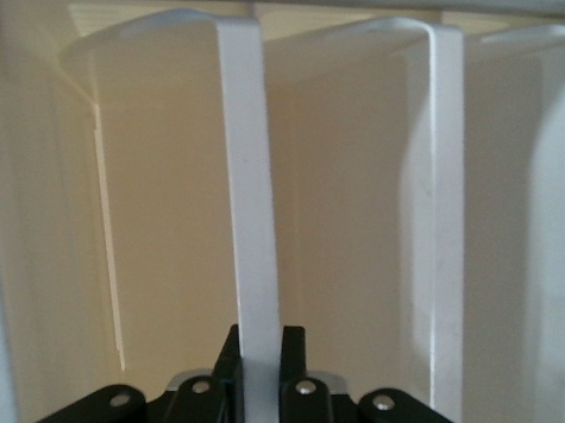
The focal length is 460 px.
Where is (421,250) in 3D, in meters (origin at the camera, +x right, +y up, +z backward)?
(0.049, -0.013, -0.160)

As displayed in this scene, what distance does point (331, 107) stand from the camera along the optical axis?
0.762 ft

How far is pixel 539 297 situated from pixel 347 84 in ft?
0.41

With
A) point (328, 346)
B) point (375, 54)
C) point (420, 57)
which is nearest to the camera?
point (420, 57)

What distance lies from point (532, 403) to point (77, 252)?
0.21 meters

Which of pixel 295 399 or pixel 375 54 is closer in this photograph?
pixel 295 399

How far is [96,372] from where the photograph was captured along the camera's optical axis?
21.5 centimetres

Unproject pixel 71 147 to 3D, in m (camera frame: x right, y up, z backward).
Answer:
(-0.098, 0.030, -0.215)

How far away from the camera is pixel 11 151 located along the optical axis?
0.12m

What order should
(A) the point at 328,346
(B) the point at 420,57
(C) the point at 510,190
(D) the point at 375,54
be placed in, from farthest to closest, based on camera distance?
1. (A) the point at 328,346
2. (C) the point at 510,190
3. (D) the point at 375,54
4. (B) the point at 420,57

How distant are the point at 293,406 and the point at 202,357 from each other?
219mm

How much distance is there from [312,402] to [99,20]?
0.407 feet

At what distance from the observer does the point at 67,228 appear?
0.19 meters

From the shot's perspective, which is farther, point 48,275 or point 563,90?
point 563,90

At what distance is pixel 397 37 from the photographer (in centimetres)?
14.8

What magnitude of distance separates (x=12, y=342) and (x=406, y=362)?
5.26 inches

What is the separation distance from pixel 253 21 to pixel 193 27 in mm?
20

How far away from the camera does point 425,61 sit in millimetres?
144

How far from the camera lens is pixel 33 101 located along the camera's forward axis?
15.2 cm

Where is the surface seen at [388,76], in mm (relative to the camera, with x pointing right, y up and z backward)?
(40, 51, -170)

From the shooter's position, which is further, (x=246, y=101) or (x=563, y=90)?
(x=563, y=90)

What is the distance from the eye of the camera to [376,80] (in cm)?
18.0

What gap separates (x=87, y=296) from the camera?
21.4cm
